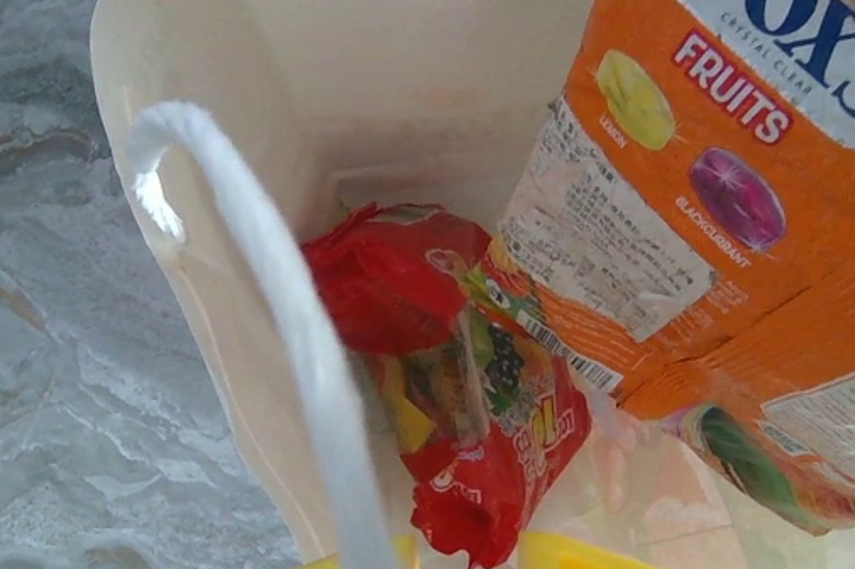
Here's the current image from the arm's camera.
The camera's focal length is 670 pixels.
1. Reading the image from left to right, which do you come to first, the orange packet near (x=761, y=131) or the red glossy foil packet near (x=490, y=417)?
the red glossy foil packet
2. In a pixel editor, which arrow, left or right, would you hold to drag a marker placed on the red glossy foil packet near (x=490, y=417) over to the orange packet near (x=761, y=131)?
right
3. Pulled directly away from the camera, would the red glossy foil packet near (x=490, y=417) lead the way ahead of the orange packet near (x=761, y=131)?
yes
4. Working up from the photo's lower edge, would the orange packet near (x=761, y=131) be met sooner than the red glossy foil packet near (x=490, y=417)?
no
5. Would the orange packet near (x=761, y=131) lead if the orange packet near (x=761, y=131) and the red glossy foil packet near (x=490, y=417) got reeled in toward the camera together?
yes
